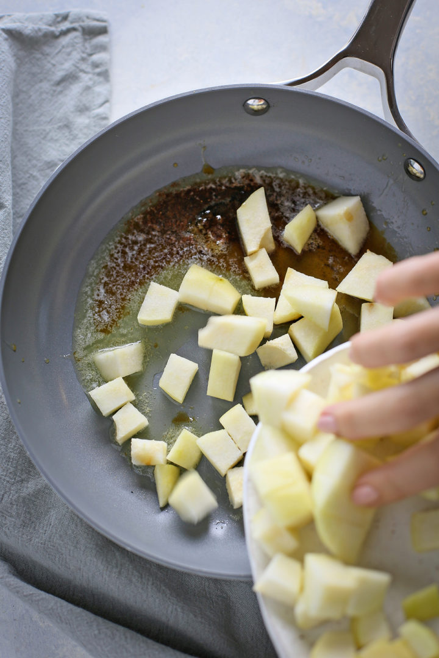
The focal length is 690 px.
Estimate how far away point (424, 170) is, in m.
0.366
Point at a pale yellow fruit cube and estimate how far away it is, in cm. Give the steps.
Location: (255, 223)
Endpoints: (253, 192), (256, 251)
Size in pixels = √((256 - 253)² + (251 - 192)²) = 59 px
Physical size ≈ 3.2 cm
Depth = focal length · physical size / size in pixels = 690 · 3.2 / 59 = 37.4 cm
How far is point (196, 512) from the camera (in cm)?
35.4
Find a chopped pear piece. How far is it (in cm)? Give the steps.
Location: (338, 501)
Endpoints: (339, 438), (346, 561)
Size in pixels = √((346 - 339)² + (561 - 438)²) = 123 px
Physical size ≈ 4.7 cm
Depth = focal length · physical size / size in pixels = 690 · 4.7 / 123 = 26.4 cm
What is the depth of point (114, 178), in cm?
39.8
